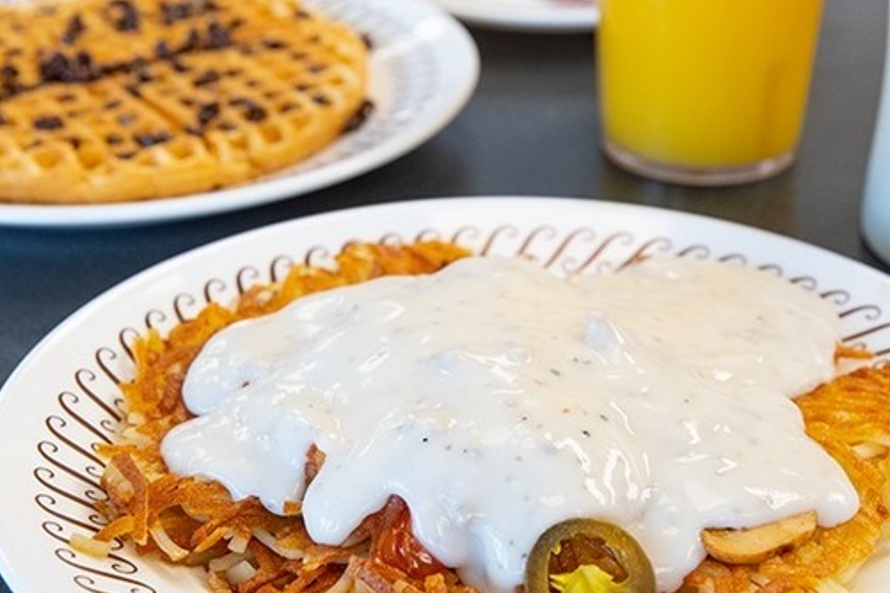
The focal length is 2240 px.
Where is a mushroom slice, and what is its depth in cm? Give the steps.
Position in the image: (757, 538)
Opposite edges: (704, 547), (818, 526)
Size in the image = √((818 - 704)² + (547 - 526)²) = 116 px
Actual size ≈ 2.4 cm
Depth = focal length × actual size / size in the image = 2240 × 2.4 / 116 = 46.3 cm
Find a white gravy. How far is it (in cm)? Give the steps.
Position in the image: (524, 407)
Opposite edges: (167, 439), (834, 370)
Size in the image = √((834 - 167)² + (439 - 370)²) = 671 px
Actual size ≈ 14.7 cm
Depth = focal length × actual size / size in the image = 2240 × 14.7 / 671 = 49.1 cm
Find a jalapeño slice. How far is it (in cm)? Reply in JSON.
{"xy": [588, 583], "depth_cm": 45.2}
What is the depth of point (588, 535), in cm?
45.4
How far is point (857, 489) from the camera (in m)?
0.494
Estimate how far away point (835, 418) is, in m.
0.518
